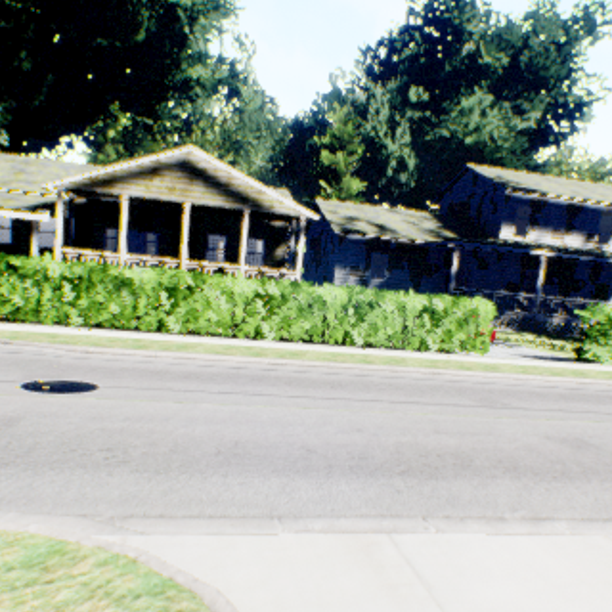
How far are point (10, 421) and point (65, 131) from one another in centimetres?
6291

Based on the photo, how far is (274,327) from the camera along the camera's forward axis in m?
17.4

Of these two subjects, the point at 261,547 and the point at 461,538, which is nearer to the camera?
the point at 261,547

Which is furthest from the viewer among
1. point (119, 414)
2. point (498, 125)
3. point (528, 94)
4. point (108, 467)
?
point (528, 94)

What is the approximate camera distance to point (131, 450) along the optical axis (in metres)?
6.78

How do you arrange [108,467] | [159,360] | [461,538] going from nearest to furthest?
[461,538], [108,467], [159,360]

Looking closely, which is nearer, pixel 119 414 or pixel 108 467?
pixel 108 467

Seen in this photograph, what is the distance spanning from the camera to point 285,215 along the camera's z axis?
2763cm

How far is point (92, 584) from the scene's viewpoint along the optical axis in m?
3.77

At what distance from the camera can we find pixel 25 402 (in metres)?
8.52

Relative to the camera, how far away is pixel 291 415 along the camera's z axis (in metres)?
9.06

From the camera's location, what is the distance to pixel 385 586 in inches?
162

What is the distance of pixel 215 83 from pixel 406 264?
29033mm

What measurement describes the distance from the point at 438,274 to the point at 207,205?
52.1 ft

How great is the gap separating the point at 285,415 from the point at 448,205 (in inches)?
1535

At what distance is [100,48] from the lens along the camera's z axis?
54511mm

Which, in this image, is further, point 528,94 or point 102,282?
point 528,94

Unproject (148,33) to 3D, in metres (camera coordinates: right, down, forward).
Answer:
(-13.29, -22.91, 55.03)

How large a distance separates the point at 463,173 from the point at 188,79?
28555 millimetres

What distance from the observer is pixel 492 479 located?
6.81 metres

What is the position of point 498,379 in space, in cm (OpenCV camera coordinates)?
(477, 186, 1484)

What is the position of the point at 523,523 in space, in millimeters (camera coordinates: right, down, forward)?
(2054, 2058, 5533)

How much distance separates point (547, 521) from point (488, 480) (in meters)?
1.12
